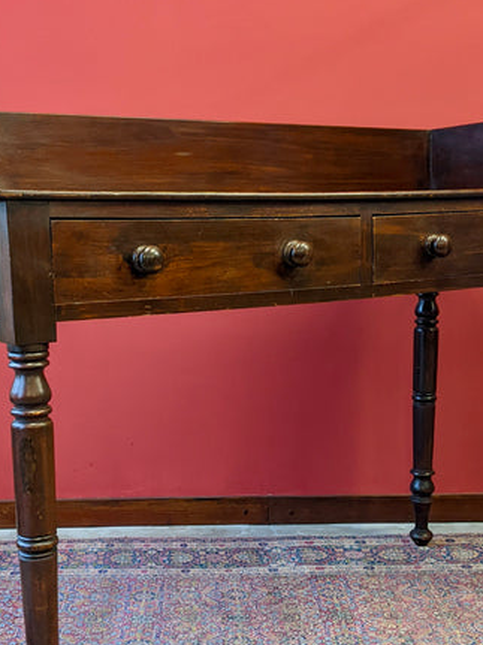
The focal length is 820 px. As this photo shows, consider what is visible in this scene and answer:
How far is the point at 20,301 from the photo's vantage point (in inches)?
53.0

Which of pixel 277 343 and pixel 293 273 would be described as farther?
pixel 277 343

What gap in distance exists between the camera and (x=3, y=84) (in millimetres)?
2627

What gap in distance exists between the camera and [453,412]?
9.17ft

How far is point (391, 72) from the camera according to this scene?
268 cm

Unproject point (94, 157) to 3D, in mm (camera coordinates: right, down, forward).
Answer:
(-395, -442, 2218)

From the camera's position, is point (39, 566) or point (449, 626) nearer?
point (39, 566)

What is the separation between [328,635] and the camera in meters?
2.02

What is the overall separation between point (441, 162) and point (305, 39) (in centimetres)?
58

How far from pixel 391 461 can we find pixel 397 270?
1.12 meters

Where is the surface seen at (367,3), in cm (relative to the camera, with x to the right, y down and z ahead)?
(40, -101, 265)

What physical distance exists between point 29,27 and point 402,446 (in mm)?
1835

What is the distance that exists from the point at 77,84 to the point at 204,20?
452mm

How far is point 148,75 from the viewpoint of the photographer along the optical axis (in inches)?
104

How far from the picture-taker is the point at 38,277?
136cm

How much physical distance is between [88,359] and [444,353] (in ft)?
3.93

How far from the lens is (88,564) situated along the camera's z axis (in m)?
2.45

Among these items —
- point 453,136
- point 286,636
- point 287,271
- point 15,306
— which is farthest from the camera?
point 453,136

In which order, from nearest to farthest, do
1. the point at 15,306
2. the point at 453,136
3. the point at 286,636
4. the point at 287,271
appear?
the point at 15,306 < the point at 287,271 < the point at 286,636 < the point at 453,136

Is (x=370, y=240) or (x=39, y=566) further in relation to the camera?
(x=370, y=240)

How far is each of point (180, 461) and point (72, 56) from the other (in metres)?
1.36

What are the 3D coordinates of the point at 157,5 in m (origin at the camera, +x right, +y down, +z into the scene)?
(-0.27, -1.00, 2.63)

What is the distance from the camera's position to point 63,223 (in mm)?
1391
